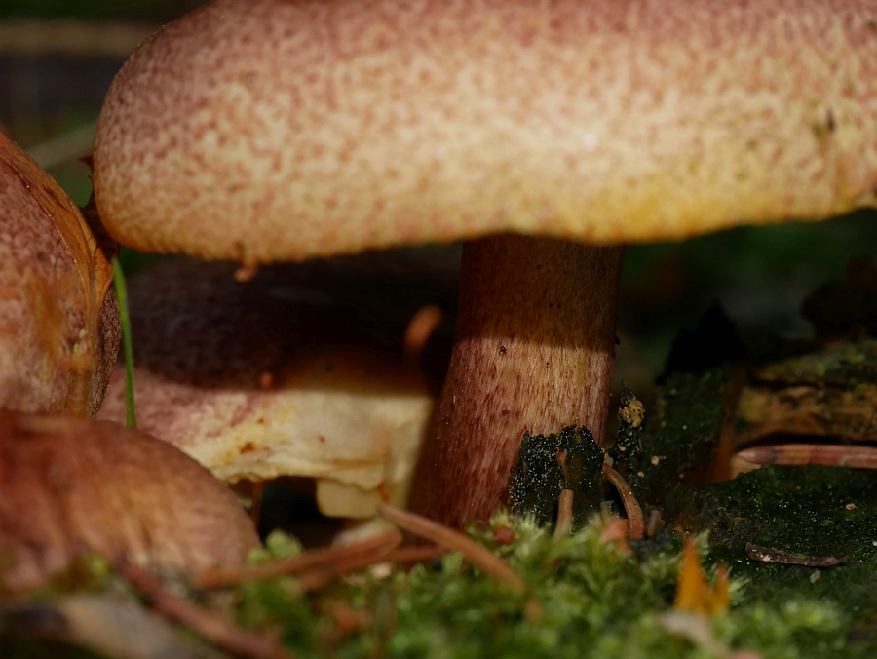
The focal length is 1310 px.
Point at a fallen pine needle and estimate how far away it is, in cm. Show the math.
Location: (296, 562)
Opposite edges: (195, 584), (400, 539)
Span in pixels = √((400 - 195)² + (584 - 539)²) = 210 px
True span ≈ 1.3 cm
Depth = focal length · true span / span in pixels = 1310 · 1.3 / 210 = 8.1 cm
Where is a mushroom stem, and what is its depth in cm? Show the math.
Location: (516, 367)
Opposite edges: (443, 522), (575, 244)
Span in pixels = √((575 - 443)² + (522 - 244)²) = 308 px
True span ≈ 2.6 cm
Depth = focal length · true span / span in pixels = 1310 · 2.6 / 308 = 11.1 cm
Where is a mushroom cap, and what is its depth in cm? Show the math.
Location: (285, 372)
Opposite edges: (136, 340), (432, 402)
Span in pixels = √((432 - 136)² + (402 - 340)²) = 302 px
True span ≈ 2.8 cm
Depth = focal length · true span / span in pixels = 1310 · 2.8 / 302 = 12.1 cm
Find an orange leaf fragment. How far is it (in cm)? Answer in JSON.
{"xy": [699, 585], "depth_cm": 8.8}
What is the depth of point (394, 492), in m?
0.13
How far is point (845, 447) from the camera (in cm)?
12.0
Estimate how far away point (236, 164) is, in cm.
9.0
